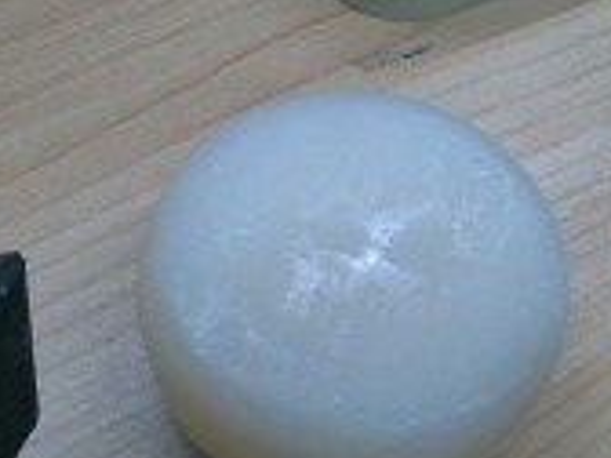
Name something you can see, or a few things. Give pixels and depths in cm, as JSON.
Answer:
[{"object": "glossy white round ball", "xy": [354, 296], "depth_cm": 10.9}]

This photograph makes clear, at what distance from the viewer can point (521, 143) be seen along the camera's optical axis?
0.570ft

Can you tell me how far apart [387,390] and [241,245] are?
1.13 inches

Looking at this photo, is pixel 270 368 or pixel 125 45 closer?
pixel 270 368

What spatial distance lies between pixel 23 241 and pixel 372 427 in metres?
0.085

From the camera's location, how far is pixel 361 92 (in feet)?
0.435

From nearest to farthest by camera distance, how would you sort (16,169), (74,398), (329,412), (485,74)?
1. (329,412)
2. (74,398)
3. (16,169)
4. (485,74)

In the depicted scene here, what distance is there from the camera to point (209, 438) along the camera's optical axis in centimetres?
11.0

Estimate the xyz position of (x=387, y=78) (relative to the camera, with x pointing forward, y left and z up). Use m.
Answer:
(0.182, -0.018, 0.034)

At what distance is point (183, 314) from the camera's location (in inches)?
4.30

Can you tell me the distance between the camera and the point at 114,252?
15.4 centimetres

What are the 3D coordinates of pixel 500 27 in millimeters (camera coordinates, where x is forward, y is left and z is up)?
(192, -46, 48)

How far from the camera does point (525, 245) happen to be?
0.379 feet

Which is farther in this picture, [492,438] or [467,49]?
[467,49]

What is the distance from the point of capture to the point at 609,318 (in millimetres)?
153

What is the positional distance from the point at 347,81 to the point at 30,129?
7.1 cm

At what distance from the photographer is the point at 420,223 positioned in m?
0.115

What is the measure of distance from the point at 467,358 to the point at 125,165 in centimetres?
8.9
